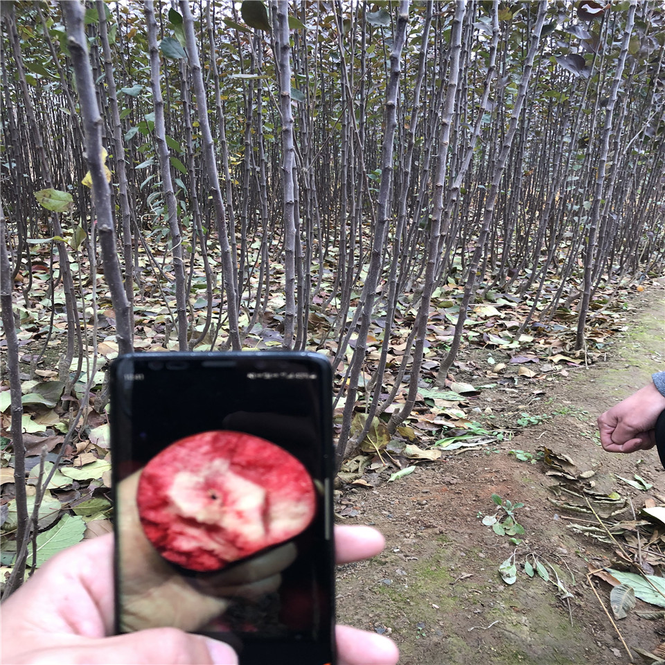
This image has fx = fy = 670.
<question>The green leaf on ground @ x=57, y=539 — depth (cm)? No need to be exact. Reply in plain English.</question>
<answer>The camera is 66 cm from the green leaf on ground @ x=57, y=539.</answer>
